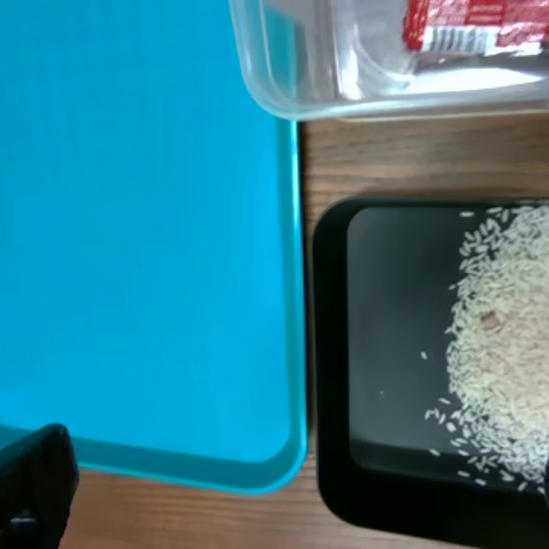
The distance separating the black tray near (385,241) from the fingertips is 191 mm.
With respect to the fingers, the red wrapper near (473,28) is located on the right.
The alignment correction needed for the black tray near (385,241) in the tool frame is 41 mm to the right and 27 mm down.
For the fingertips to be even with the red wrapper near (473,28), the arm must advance 177 mm.
